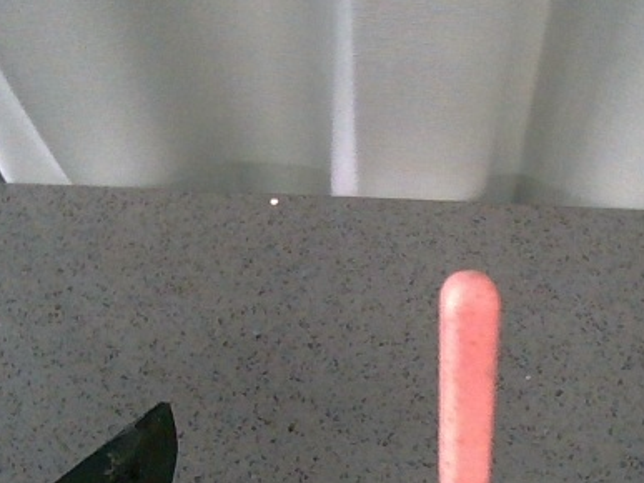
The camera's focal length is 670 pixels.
The z-distance from the camera to the pinkish-orange chopstick at (468, 463) is 0.088 metres.
Of the spot at (391, 462) and the spot at (60, 204), the one sitting further away is the spot at (60, 204).
Of the two, the spot at (415, 172) and the spot at (563, 388), the one nearest the camera is the spot at (563, 388).
The depth of the spot at (213, 302) is 0.345 metres.
